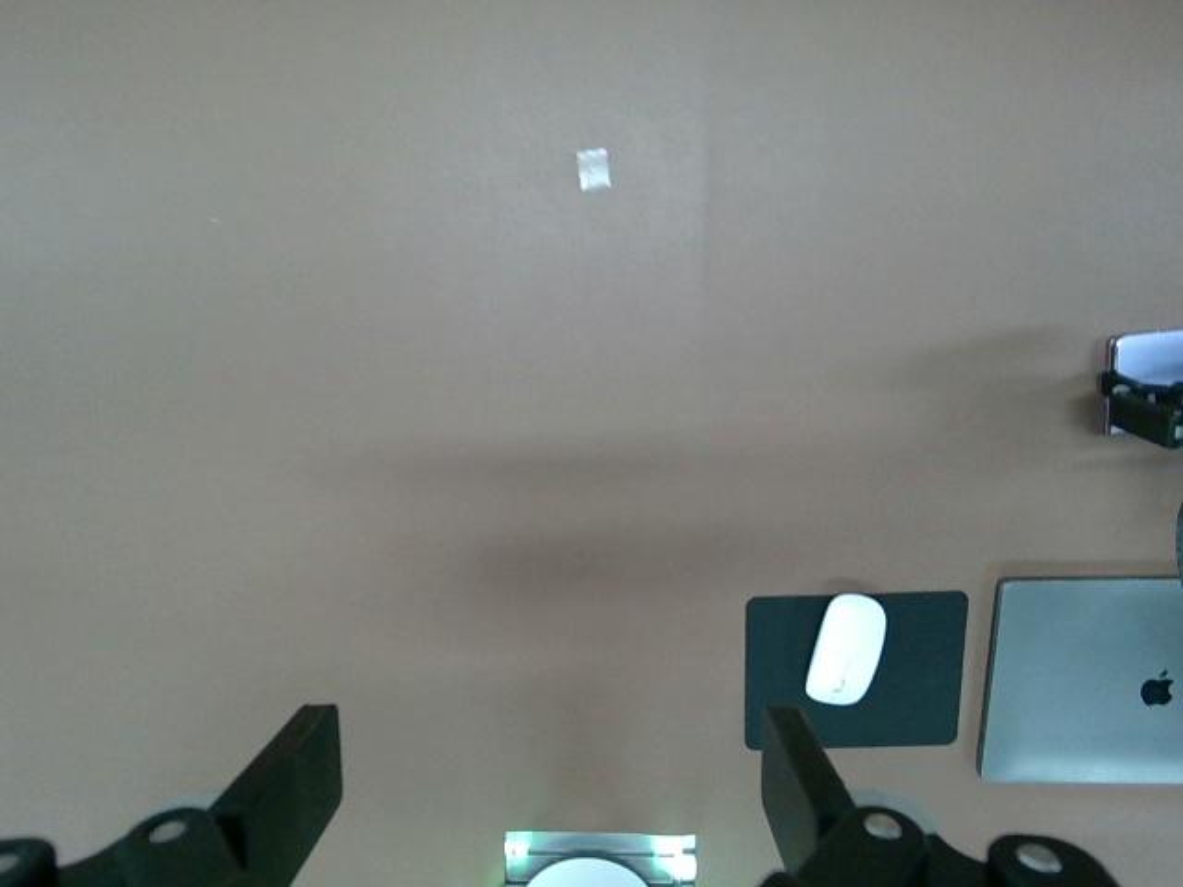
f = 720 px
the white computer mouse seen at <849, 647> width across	0.060 m
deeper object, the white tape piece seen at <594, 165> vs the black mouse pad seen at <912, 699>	the black mouse pad
